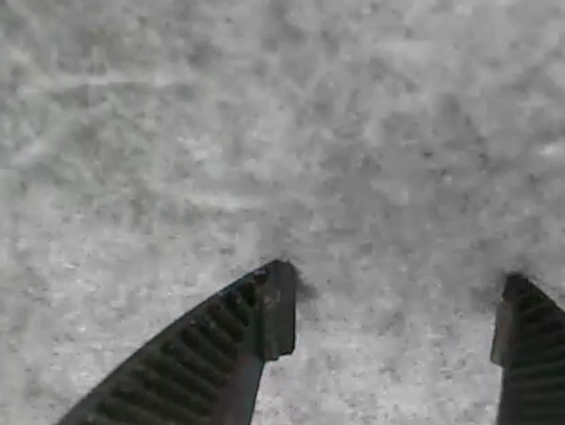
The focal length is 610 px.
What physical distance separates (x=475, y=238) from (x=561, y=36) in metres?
0.038

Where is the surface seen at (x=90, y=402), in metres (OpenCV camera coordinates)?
(-0.027, 0.026, 0.091)

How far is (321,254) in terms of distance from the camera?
0.374 feet

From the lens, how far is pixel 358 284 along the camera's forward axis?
0.117 metres

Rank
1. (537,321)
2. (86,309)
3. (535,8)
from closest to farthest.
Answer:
(535,8), (537,321), (86,309)

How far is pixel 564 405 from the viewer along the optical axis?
0.281 feet

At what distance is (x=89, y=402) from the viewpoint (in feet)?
0.298

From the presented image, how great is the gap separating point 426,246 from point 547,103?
33mm

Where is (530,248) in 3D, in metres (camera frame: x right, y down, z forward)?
(0.045, 0.006, 0.108)

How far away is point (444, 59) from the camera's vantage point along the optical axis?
89 mm

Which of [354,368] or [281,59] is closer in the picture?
[281,59]

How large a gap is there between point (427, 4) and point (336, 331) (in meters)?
0.068

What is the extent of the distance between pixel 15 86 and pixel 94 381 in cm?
7.0

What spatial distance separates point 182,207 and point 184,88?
0.023m

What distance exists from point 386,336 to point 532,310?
30 millimetres

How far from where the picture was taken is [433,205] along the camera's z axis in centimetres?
10.5

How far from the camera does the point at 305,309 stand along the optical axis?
0.122m

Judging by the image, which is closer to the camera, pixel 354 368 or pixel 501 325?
pixel 501 325

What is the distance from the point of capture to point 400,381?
132 mm

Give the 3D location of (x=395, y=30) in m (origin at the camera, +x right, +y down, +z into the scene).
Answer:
(0.016, -0.026, 0.087)

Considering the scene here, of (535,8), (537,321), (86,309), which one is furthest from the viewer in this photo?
(86,309)

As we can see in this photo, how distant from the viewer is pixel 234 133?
102mm

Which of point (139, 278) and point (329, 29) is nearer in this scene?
point (329, 29)
